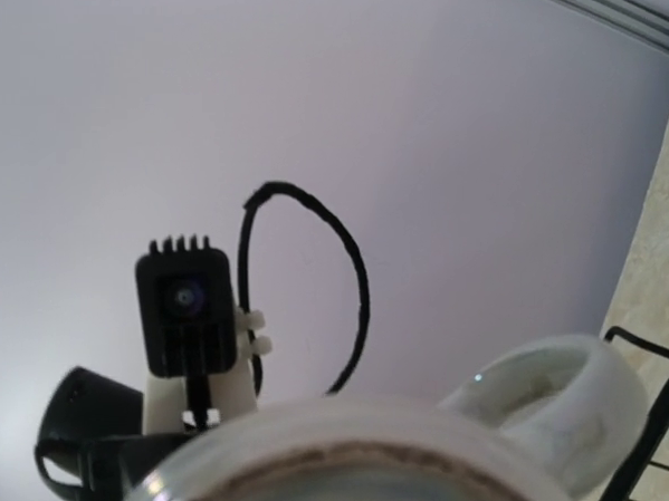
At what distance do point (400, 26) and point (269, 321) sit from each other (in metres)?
0.400

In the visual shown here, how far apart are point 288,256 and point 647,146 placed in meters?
0.487

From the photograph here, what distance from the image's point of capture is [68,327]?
0.688 metres

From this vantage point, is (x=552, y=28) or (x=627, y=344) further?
(x=552, y=28)

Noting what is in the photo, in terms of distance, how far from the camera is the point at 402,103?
682 mm

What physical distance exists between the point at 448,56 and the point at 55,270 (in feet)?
1.854

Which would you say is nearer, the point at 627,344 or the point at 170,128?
the point at 627,344

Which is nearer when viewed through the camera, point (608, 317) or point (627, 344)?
point (627, 344)

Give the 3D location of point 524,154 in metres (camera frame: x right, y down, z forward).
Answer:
(0.236, -0.120, 0.685)

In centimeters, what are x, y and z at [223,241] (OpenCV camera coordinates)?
(-13.4, -1.1, 68.5)

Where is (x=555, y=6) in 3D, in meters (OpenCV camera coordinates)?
(0.287, -0.318, 0.678)

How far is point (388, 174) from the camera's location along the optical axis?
0.684 m

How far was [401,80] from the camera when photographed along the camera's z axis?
681 mm

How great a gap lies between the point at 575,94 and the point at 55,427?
67.9 cm

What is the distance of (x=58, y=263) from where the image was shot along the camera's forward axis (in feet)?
2.248

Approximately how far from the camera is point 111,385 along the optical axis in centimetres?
29.8

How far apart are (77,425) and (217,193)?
1.448ft

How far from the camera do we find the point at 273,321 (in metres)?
0.690

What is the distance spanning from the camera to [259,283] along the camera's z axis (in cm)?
68.8

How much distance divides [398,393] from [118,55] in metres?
0.553

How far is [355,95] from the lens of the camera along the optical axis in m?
0.681
